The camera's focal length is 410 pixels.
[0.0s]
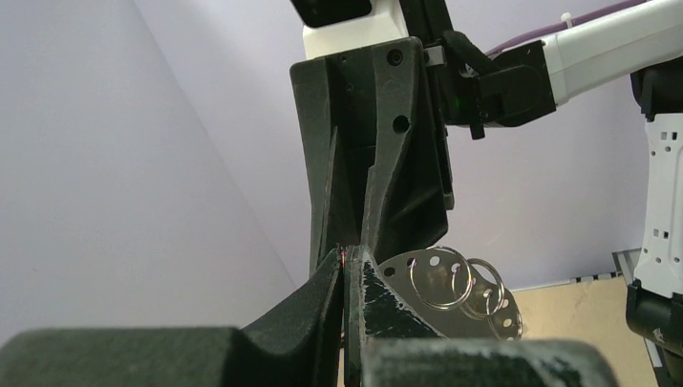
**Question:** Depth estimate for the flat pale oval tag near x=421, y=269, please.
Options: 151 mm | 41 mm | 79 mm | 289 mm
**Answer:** 151 mm

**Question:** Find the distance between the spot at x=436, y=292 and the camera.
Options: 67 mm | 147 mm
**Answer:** 147 mm

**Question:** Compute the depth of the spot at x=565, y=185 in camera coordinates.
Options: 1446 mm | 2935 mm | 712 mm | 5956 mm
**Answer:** 712 mm

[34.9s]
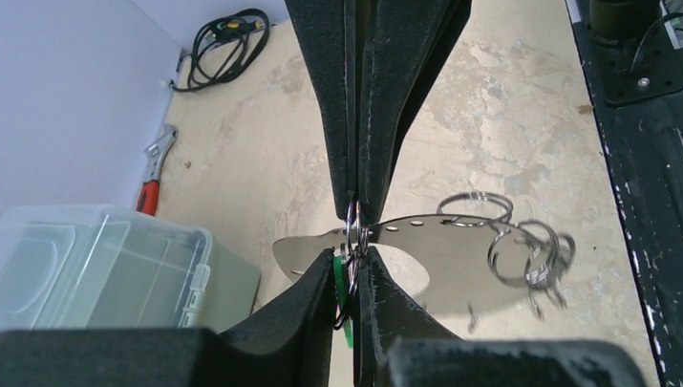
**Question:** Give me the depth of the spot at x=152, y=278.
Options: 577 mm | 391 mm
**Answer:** 391 mm

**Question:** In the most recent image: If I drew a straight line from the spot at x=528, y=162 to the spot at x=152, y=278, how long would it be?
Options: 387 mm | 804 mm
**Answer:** 387 mm

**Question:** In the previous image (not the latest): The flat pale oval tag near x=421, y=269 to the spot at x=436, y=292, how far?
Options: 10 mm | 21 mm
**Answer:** 10 mm

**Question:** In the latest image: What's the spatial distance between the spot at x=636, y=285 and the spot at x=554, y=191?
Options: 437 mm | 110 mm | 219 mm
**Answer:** 110 mm

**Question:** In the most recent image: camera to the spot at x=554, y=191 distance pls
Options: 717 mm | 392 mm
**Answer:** 392 mm

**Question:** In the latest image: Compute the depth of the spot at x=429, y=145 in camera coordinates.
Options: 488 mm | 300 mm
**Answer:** 488 mm

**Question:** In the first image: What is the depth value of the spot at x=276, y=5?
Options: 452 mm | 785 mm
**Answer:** 785 mm

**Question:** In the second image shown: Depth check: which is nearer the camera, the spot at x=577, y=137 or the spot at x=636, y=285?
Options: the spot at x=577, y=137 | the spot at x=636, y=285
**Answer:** the spot at x=636, y=285

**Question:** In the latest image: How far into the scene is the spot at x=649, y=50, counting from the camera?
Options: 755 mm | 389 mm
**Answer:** 389 mm

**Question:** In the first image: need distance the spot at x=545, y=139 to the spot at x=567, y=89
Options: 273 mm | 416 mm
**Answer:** 416 mm

